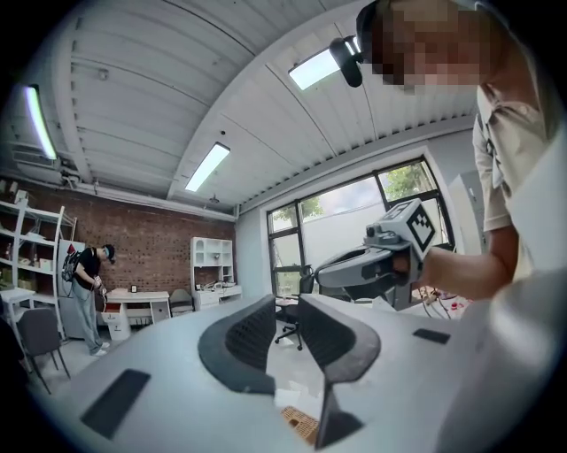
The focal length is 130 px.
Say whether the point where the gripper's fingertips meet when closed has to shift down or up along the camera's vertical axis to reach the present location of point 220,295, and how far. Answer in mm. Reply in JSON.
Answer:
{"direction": "down", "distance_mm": 1263}

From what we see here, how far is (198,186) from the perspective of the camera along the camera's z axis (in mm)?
1864

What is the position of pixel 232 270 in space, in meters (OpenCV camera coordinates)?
(-1.343, 1.012, 3.129)

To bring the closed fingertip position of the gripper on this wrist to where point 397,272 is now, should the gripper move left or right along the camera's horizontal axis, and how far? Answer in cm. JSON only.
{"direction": "right", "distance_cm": 13.2}

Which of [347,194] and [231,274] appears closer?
[347,194]

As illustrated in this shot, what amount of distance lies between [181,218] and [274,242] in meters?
2.26

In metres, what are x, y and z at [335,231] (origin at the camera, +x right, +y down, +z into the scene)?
(0.905, 0.031, 2.413)

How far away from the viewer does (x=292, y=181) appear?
2549 mm

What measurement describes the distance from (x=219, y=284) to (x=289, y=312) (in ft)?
5.17

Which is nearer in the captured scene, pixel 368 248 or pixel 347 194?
pixel 368 248

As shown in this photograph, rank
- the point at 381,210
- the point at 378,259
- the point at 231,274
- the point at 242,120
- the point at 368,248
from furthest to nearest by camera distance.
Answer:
the point at 231,274 > the point at 381,210 > the point at 242,120 > the point at 368,248 > the point at 378,259

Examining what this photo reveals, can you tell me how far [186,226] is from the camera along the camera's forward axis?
104.62 inches

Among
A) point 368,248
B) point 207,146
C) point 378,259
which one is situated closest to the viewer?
point 378,259

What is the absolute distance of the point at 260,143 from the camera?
65.87 inches

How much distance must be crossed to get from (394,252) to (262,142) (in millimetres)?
2021

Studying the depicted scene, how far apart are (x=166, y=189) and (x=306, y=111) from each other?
3.00m

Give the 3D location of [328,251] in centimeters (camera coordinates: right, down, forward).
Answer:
(78.1, 41.5, 244.4)

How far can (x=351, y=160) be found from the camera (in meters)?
1.91

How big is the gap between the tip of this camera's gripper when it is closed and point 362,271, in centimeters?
8.9

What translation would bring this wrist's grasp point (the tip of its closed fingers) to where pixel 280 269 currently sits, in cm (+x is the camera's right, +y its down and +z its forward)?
(-15.0, 85.1, 286.5)

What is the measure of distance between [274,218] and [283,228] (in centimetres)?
38.8

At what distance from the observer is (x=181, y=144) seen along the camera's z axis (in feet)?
4.49

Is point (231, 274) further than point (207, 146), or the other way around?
point (231, 274)

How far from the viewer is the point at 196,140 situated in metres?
1.27

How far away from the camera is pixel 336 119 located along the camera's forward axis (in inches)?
53.30

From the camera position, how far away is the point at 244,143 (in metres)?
1.62

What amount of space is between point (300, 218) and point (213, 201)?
70.95 inches
